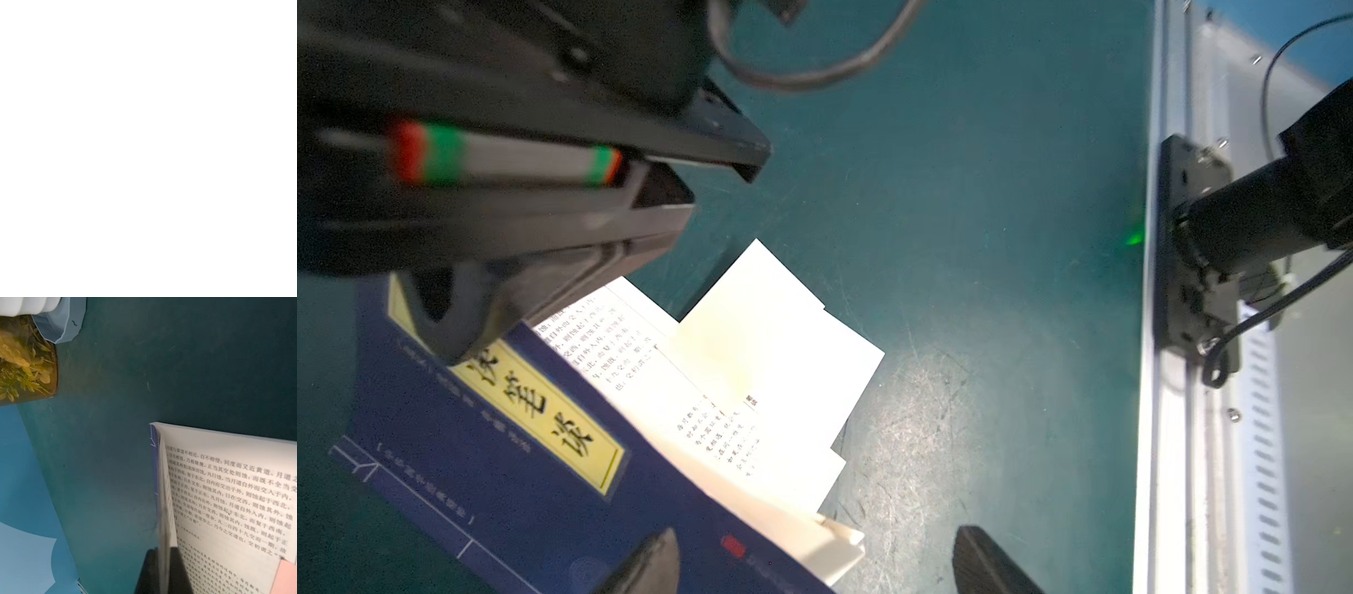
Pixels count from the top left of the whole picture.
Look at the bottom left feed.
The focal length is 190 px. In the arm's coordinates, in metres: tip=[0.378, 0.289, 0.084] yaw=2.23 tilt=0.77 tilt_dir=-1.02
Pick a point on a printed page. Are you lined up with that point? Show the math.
Printed page: pixel (235, 499)
Where the gripper would land if it went straight down: (225, 507)
Gap right in the picture: about 0.007 m
Gap up in the picture: about 0.009 m
Picture right, in the arm's axes = (cos(yaw), sin(yaw)) = (cos(2.23), sin(2.23)) = (-0.612, 0.790)
Picture up, in the arm's axes = (-sin(yaw), cos(yaw)) = (-0.790, -0.612)
Move = gap right * picture right + gap up * picture up = 0.007 * (-0.612, 0.790) + 0.009 * (-0.790, -0.612) = (-0.011, 0.000) m
New position = tip + move = (0.378, 0.289) + (-0.011, 0.000) = (0.367, 0.289) m
Distance to move = sqrt((-0.011)^2 + 0.000^2) = 0.011 m
Lined up (within 0.02 m)? 0.011 < 0.02, so yes
